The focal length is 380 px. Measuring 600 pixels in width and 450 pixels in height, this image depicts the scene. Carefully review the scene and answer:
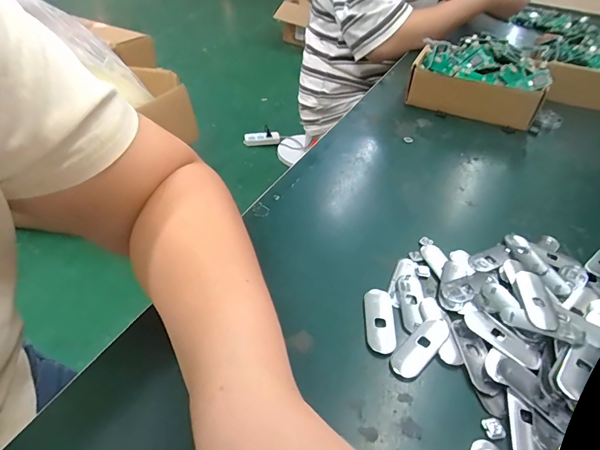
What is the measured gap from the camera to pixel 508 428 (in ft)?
0.697

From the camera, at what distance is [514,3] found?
754 mm

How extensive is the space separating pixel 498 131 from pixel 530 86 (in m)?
0.061

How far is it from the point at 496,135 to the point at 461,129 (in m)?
0.044

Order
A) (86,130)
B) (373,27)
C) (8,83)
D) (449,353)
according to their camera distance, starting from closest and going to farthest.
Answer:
(8,83) → (86,130) → (449,353) → (373,27)

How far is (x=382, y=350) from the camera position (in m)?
0.243

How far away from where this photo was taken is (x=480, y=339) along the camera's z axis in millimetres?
249

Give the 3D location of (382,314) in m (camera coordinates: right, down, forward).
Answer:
(0.057, 0.063, 0.264)

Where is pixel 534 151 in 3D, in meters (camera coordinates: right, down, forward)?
(0.286, -0.089, 0.461)

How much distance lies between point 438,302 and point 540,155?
0.978 ft

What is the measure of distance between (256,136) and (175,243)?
5.134 feet

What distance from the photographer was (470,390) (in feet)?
0.753

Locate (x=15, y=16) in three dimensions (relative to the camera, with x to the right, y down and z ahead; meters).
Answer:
(-0.133, -0.098, 0.178)

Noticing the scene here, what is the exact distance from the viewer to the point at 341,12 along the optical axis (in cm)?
72.6

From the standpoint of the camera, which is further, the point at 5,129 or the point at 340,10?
the point at 340,10

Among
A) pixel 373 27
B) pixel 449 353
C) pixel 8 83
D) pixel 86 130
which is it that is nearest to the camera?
pixel 8 83

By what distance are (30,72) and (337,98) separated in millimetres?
761

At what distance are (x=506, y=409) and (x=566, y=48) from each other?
0.590 meters

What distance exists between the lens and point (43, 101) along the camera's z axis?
0.187m

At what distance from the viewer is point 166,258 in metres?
0.216

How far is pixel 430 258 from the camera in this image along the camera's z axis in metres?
0.307

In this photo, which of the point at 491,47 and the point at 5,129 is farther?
the point at 491,47

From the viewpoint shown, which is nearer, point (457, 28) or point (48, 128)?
point (48, 128)
